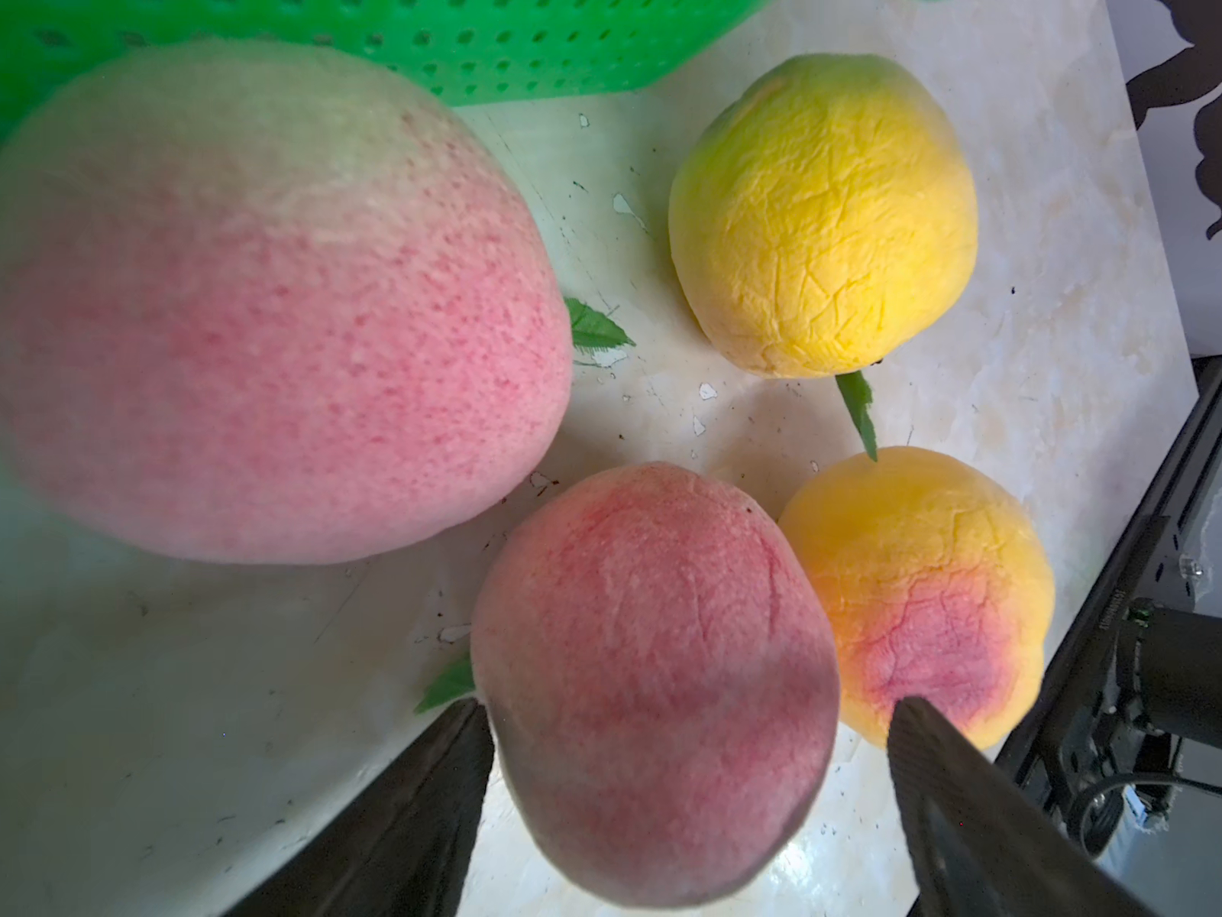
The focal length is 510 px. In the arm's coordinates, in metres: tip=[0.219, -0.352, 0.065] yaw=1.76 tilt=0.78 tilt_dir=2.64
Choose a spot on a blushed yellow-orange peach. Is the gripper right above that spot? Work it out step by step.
Blushed yellow-orange peach: pixel (922, 589)
Where the gripper would land: (682, 732)
Gap right in the picture ≈ 0.058 m
Gap up in the picture ≈ 0.020 m
Picture right, in the arm's axes = (cos(yaw), sin(yaw)) = (cos(1.76), sin(1.76)) = (-0.188, 0.982)
Picture up, in the arm's axes = (-sin(yaw), cos(yaw)) = (-0.982, -0.188)
Move = gap right × picture right + gap up × picture up = 0.058 × (-0.188, 0.982) + 0.020 × (-0.982, -0.188) = (-0.031, 0.053) m
Target = tip + move = (0.219, -0.352) + (-0.031, 0.053) = (0.188, -0.299) m
Distance to move = √((-0.031)² + 0.053²) = 0.061 m
Lined up (within 0.02 m)? 0.061 ≥ 0.02, so no
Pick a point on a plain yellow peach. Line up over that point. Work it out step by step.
Plain yellow peach: pixel (820, 213)
Where the gripper would land: (682, 732)
Gap right in the picture ≈ 0.025 m
Gap up in the picture ≈ 0.095 m
Picture right, in the arm's axes = (cos(yaw), sin(yaw)) = (cos(1.76), sin(1.76)) = (-0.188, 0.982)
Picture up, in the arm's axes = (-sin(yaw), cos(yaw)) = (-0.982, -0.188)
Move = gap right × picture right + gap up × picture up = 0.025 × (-0.188, 0.982) + 0.095 × (-0.982, -0.188) = (-0.098, 0.007) m
Target = tip + move = (0.219, -0.352) + (-0.098, 0.007) = (0.121, -0.345) m
Distance to move = √((-0.098)² + 0.007²) = 0.098 m
Already lined up (within 0.02 m)? 0.098 ≥ 0.02, so no
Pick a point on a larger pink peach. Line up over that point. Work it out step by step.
Larger pink peach: pixel (260, 303)
Where the gripper would land: (682, 732)
Gap right in the picture ≈ -0.063 m
Gap up in the picture ≈ 0.060 m
Picture right, in the arm's axes = (cos(yaw), sin(yaw)) = (cos(1.76), sin(1.76)) = (-0.188, 0.982)
Picture up, in the arm's axes = (-sin(yaw), cos(yaw)) = (-0.982, -0.188)
Move = gap right × picture right + gap up × picture up = -0.063 × (-0.188, 0.982) + 0.060 × (-0.982, -0.188) = (-0.047, -0.073) m
Target = tip + move = (0.219, -0.352) + (-0.047, -0.073) = (0.172, -0.425) m
Distance to move = √((-0.047)² + (-0.073)²) = 0.087 m
Already lined up (within 0.02 m)? 0.087 ≥ 0.02, so no
